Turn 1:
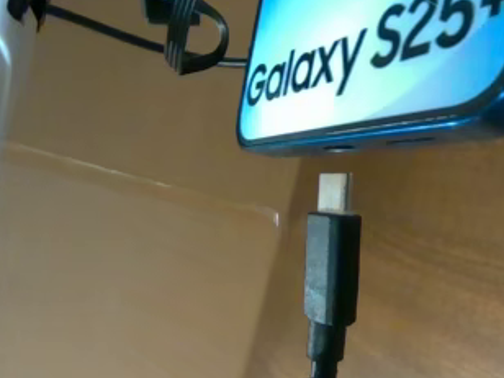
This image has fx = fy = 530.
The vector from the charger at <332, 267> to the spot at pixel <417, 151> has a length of 19.7 inches.
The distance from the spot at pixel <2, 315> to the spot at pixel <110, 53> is 15.6 inches.
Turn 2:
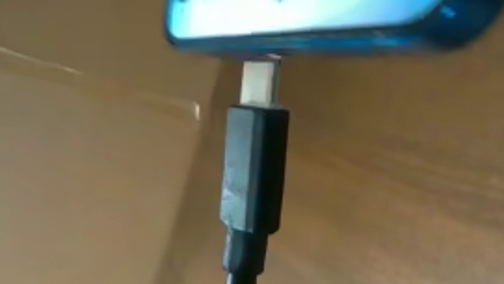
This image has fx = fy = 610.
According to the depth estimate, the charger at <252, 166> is 3.6 inches from the camera.
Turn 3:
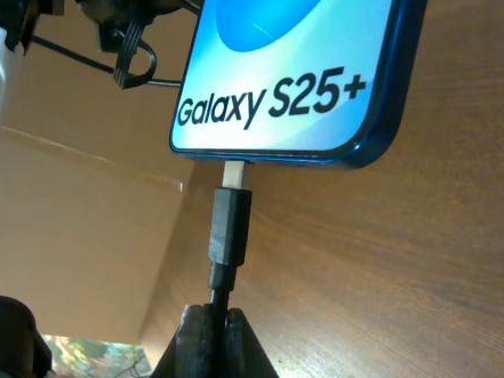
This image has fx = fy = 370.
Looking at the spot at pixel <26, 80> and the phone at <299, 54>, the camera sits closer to the phone at <299, 54>.
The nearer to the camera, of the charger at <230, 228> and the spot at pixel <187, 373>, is the spot at pixel <187, 373>.
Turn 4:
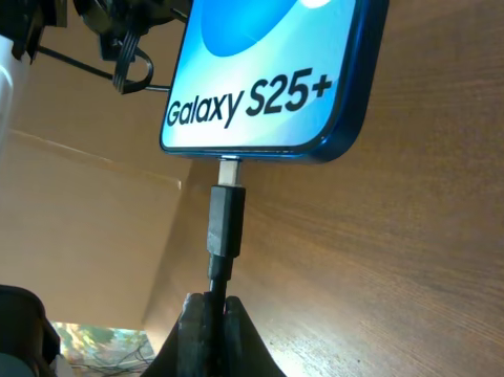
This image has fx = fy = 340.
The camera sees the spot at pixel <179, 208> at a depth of 34.3 inches.
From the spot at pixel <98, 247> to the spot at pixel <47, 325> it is 21.8 inches.
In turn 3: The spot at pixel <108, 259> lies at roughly 32.2 inches from the camera.
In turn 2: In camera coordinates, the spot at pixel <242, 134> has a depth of 3.7 inches.
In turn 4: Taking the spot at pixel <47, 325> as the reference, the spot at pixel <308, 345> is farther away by 5.0 inches.
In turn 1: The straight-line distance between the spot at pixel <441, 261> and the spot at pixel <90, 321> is 21.7 inches.
